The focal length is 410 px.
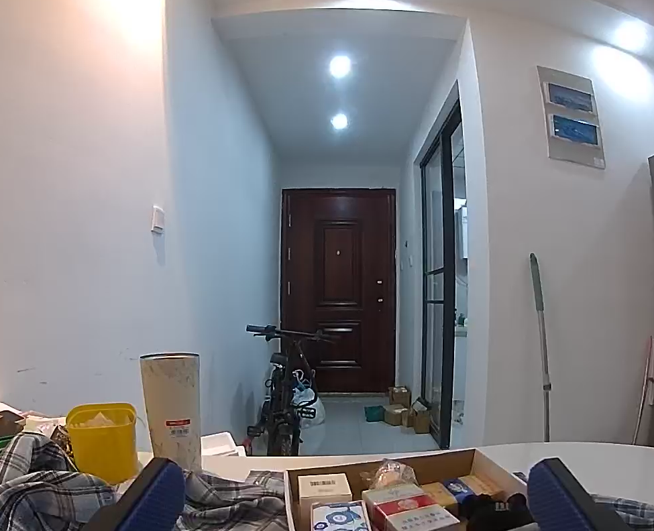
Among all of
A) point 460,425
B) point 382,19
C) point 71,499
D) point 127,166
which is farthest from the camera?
point 460,425

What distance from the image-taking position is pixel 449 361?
2599 mm

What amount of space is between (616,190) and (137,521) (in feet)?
7.023

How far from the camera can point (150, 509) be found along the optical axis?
0.083 m

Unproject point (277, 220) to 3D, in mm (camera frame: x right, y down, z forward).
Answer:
(-507, -463, 4200)

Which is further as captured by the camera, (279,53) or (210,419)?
(279,53)

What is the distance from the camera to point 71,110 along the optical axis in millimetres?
846

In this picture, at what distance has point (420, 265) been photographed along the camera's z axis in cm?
347.9

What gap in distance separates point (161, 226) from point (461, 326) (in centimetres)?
201.4

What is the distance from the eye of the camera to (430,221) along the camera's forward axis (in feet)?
10.478

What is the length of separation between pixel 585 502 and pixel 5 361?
0.911m

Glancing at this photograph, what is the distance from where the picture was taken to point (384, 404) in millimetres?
3701

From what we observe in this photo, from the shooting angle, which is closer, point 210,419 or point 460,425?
point 210,419

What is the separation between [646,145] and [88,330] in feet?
8.334

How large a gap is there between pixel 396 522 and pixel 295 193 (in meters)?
4.345

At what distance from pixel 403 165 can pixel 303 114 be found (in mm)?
1350

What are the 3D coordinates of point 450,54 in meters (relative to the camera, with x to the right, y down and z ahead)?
(0.687, -1.283, 2.144)

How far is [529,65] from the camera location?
1.692 m

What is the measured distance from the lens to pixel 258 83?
2.669 m

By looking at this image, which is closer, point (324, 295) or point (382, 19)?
point (382, 19)

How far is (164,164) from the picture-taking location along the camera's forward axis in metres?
1.466

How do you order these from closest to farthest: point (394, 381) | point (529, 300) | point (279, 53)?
point (529, 300) < point (279, 53) < point (394, 381)

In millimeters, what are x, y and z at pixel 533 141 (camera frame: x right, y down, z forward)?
(909, -602, 1648)
